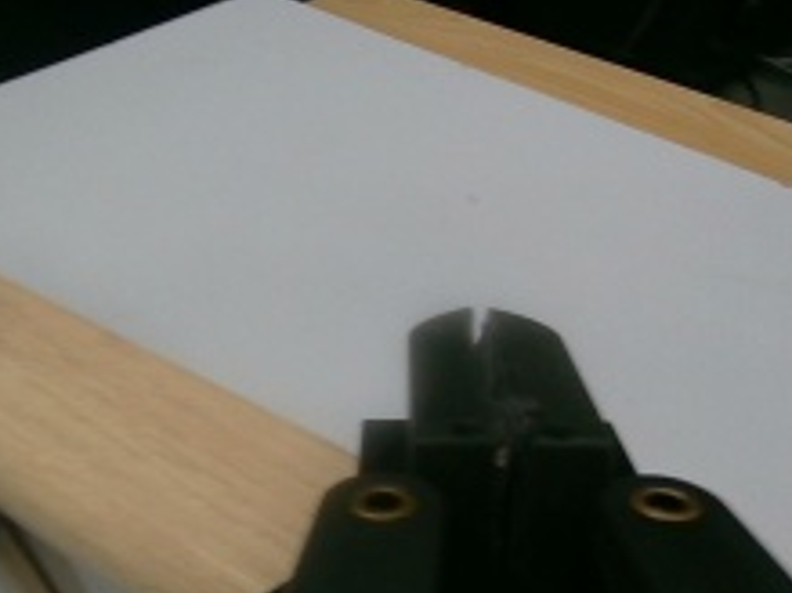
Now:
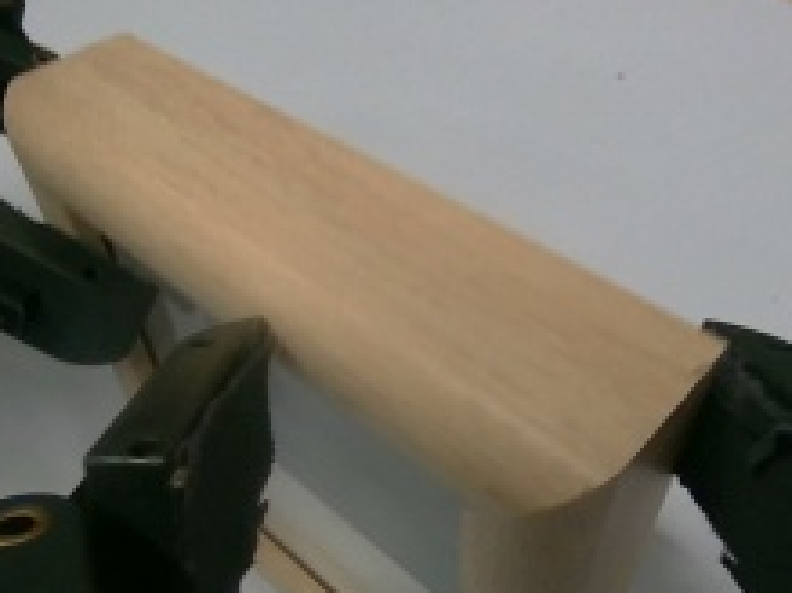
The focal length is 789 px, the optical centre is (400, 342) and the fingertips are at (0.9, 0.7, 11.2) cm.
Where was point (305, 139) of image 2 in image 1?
[150, 367]
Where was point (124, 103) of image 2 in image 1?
out of view
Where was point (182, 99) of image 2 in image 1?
[26, 334]
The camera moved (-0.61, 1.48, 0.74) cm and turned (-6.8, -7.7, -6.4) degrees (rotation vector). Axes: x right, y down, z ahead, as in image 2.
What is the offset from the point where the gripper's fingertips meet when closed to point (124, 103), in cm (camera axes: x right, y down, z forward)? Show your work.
In image 1: out of view, so can't triangulate
Depth ≈ 14.1 cm
Right of the camera = (x - centre x) × depth / focal length = (124 - 400) × 14.1 / 789 = -4.9 cm
Down from the camera = (y - centre y) × depth / focal length = (103 - 342) × 14.1 / 789 = -4.3 cm
Offset = (right, down, depth) - fingertips = (-4.9, -4.3, 14.1) - (0.9, 0.7, 11.2) = (-5.8, -5.0, 2.9) cm
Between the fingers? no
